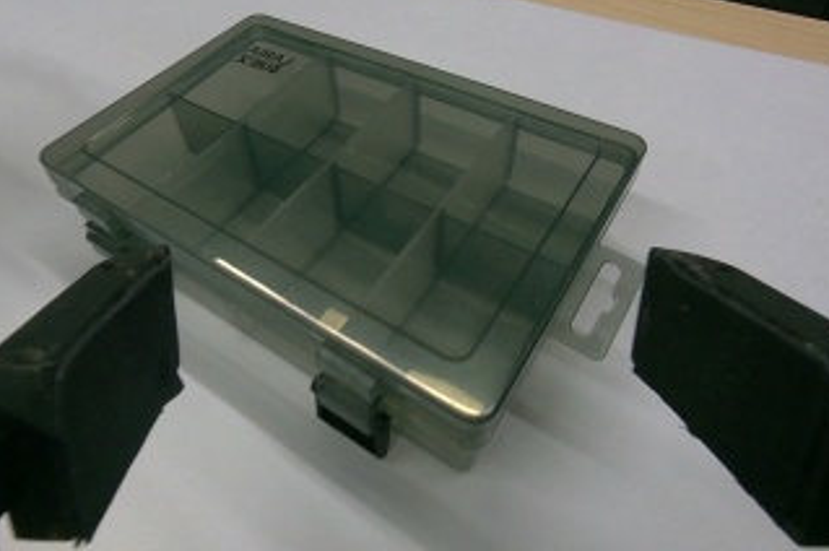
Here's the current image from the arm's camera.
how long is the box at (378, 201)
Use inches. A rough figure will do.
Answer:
Probably 9 inches.
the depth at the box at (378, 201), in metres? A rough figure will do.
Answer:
About 0.22 metres from the camera.
